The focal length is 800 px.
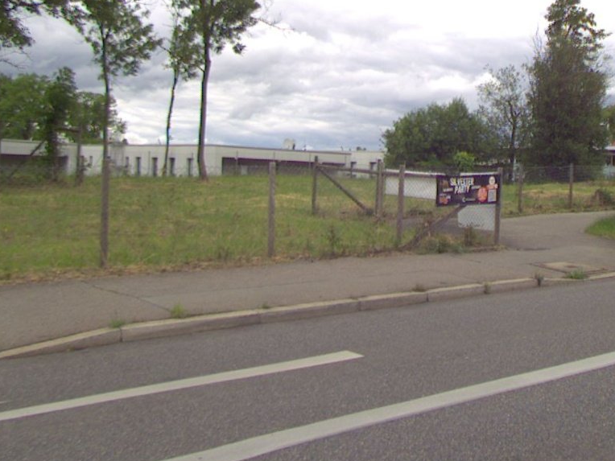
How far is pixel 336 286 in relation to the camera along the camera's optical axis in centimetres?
916

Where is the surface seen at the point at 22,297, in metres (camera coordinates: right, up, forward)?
(-2.76, -0.61, 8.30)

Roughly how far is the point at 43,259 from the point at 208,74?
23537 millimetres

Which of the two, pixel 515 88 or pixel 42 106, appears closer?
pixel 42 106

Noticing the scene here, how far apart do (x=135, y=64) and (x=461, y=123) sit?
23.4 meters

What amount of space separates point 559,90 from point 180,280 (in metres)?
51.1

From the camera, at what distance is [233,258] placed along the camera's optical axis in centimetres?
1064

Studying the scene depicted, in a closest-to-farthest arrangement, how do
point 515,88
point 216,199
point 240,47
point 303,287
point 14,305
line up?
point 14,305 → point 303,287 → point 216,199 → point 240,47 → point 515,88

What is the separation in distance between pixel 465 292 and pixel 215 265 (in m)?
3.17

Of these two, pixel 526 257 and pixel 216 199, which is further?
pixel 216 199

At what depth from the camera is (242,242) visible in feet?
37.7

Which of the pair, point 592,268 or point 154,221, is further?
point 154,221

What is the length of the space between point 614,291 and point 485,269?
176 cm

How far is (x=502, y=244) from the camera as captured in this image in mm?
13395

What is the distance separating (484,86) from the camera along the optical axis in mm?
58443

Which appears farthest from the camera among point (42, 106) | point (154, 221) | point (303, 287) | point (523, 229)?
point (42, 106)

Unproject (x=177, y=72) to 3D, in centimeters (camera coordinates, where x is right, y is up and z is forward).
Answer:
(-632, 757, 4005)

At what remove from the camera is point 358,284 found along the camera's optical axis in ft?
30.5

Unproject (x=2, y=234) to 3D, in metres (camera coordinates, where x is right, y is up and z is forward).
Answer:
(-4.66, -0.02, 13.07)

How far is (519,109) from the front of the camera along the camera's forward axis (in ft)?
188

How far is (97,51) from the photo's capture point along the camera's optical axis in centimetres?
3859

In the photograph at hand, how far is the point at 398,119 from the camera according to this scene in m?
54.2

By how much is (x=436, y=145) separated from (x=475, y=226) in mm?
42321
